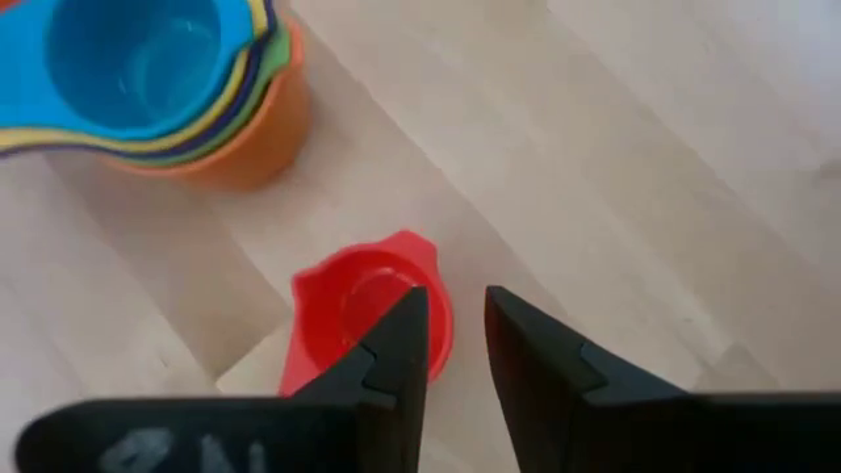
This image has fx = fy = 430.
Along the camera's left-right direction, which way would the blue measuring cup at pixel <118, 63> have to move to get closer to the red cup at pixel <348, 289>: right or left?
right
Approaching the blue measuring cup at pixel <118, 63> to sweep it apart from the red cup at pixel <348, 289>: come at it from the right or left, in camera terms?
right
